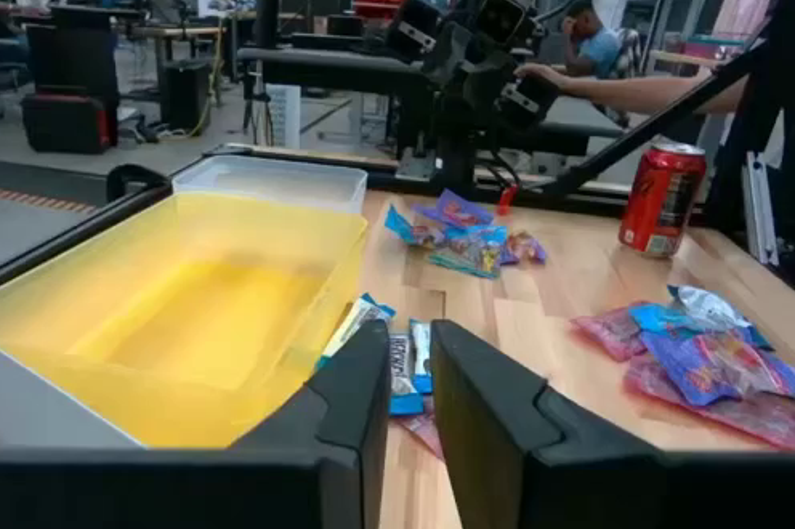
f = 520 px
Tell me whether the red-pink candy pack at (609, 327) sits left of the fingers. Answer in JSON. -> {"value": false}
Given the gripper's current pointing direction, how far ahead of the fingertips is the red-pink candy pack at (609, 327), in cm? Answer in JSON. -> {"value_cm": 29.3}
